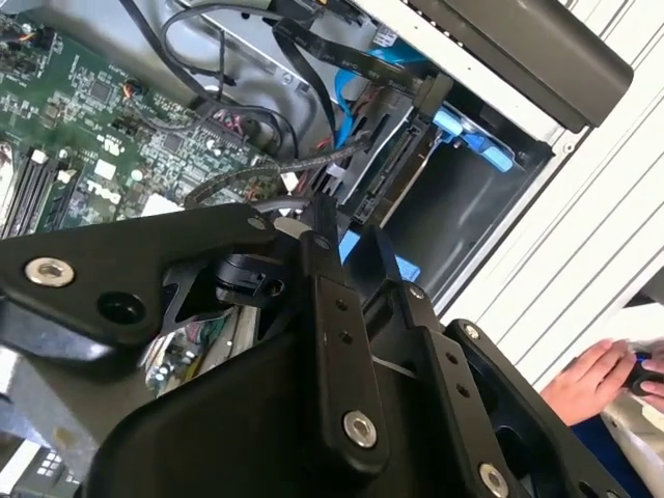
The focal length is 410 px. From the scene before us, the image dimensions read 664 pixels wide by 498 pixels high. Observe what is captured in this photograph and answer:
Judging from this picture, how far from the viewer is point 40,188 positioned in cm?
30.4

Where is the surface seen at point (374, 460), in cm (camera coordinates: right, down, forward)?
(0.7, 3.2, 6.2)

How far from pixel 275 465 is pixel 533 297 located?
1.390 ft

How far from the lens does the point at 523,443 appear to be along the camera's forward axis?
3.71 inches

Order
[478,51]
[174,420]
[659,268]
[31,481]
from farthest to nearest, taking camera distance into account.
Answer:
1. [659,268]
2. [31,481]
3. [478,51]
4. [174,420]

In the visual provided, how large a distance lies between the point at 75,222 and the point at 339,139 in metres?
0.238

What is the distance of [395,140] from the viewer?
0.203 metres

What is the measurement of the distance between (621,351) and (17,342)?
713 mm

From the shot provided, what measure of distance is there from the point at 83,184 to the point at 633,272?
1.726 feet

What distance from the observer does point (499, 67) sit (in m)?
0.171

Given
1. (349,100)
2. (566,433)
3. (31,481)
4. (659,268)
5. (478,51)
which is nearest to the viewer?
(566,433)

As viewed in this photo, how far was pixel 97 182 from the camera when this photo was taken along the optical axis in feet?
1.059

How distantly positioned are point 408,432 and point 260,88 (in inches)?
11.54

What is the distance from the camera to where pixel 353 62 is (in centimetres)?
14.4

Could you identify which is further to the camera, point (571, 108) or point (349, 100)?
point (349, 100)

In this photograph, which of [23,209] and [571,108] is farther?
[23,209]

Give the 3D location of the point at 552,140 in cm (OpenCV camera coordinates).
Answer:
(10.1, -4.9, 18.6)

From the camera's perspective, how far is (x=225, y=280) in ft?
0.343

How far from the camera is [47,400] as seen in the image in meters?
0.062

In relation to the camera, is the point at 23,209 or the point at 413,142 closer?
the point at 413,142

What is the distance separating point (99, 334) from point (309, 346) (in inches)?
1.46

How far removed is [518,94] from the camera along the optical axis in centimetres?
17.6

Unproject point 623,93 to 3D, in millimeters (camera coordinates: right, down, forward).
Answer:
(129, -68, 179)
